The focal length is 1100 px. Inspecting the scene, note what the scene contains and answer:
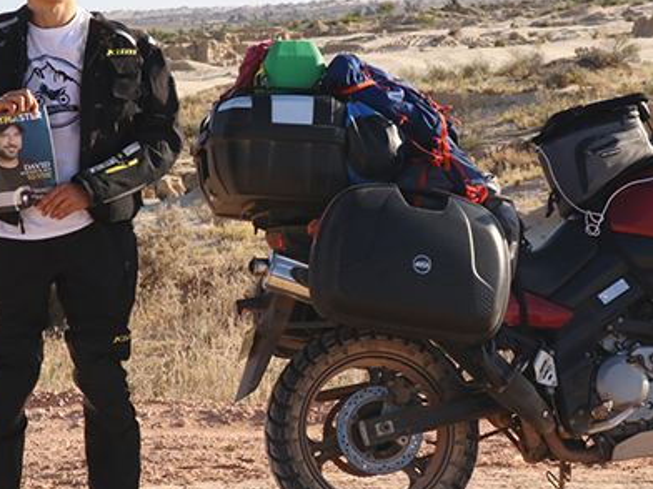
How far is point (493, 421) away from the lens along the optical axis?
428 cm

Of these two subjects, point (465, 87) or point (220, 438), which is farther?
point (465, 87)

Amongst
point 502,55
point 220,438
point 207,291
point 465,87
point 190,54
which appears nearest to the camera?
point 220,438

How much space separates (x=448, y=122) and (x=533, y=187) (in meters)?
13.4

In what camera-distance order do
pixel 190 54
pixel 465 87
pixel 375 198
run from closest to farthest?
1. pixel 375 198
2. pixel 465 87
3. pixel 190 54

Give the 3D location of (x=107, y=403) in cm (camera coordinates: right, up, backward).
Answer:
(-79, -58, -400)

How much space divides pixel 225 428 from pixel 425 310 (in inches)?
101

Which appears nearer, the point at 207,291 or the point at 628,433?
the point at 628,433

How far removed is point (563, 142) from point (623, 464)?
178cm

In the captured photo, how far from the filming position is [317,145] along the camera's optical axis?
392cm

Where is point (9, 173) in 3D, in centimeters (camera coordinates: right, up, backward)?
(-107, 24, -371)

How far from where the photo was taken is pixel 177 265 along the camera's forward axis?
11.7m

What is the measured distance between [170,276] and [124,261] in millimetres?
7611

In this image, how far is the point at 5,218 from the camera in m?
3.76

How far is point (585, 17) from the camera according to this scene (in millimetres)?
57296

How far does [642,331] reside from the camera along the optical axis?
4278 mm

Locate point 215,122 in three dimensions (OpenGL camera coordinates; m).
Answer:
(-0.40, 0.44, -3.95)

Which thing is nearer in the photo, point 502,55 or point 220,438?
point 220,438

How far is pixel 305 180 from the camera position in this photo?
12.9 feet

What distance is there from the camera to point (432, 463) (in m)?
4.28

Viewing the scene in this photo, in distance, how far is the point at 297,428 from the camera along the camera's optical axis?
4080 mm

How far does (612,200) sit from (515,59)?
28510mm

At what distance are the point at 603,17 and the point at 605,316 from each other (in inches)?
2130
